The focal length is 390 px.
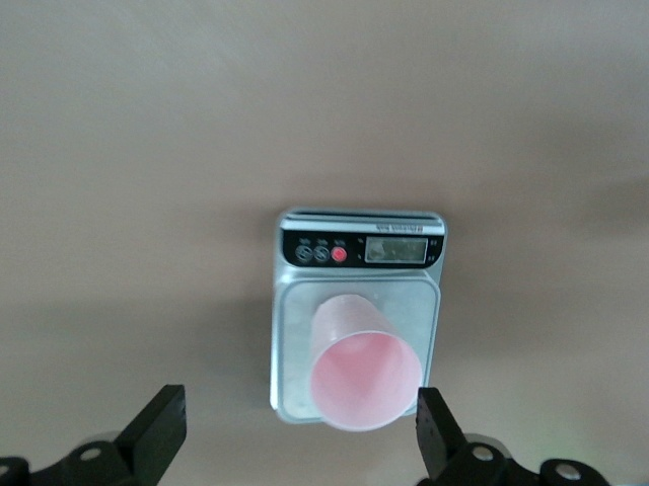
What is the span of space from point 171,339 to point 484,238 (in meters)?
0.304

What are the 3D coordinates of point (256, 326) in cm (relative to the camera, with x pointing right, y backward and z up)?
(-6.6, -36.5, -7.3)

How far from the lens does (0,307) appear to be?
0.323 m

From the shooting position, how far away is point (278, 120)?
0.309 metres

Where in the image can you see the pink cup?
(365, 377)

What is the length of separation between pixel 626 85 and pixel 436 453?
14.92 inches

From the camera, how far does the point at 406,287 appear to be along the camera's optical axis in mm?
338

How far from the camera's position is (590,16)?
0.319m

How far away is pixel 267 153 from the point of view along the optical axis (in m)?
0.316

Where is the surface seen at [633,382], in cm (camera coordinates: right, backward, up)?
(36.3, -46.2, -16.0)

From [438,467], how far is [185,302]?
27.9cm

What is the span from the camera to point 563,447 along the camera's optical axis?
481 millimetres

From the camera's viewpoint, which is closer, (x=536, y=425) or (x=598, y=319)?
(x=598, y=319)

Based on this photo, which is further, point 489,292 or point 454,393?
point 454,393

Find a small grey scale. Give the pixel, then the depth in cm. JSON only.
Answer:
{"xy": [400, 306], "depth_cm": 34.3}

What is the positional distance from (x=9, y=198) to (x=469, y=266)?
0.391 m

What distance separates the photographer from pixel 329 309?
12.43 inches

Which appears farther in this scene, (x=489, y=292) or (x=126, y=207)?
(x=489, y=292)

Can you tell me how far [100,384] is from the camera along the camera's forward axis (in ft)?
1.180
